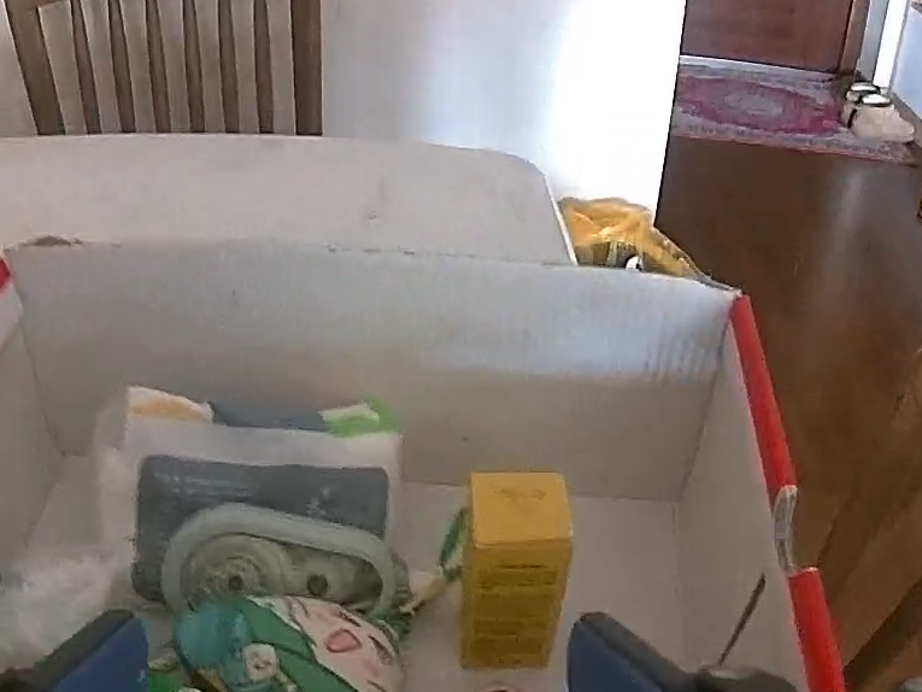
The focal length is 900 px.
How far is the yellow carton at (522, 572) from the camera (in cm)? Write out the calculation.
Physical span ≈ 3.4 cm
Opposite edges: (462, 567), (569, 576)
Span in pixels = √((569 - 462)² + (576 - 567)²) = 107 px
Distance from the camera = focal length × physical span / span in pixels = 900 × 3.4 / 107 = 28.6 cm
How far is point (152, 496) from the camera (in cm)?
31.5
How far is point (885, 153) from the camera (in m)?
2.319
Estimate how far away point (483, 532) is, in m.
0.269
